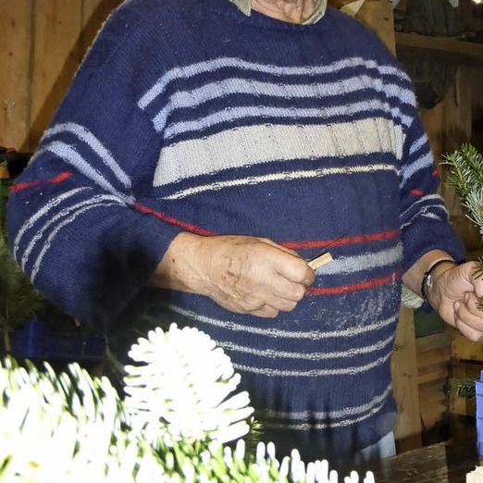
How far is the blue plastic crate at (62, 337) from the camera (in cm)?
257.8
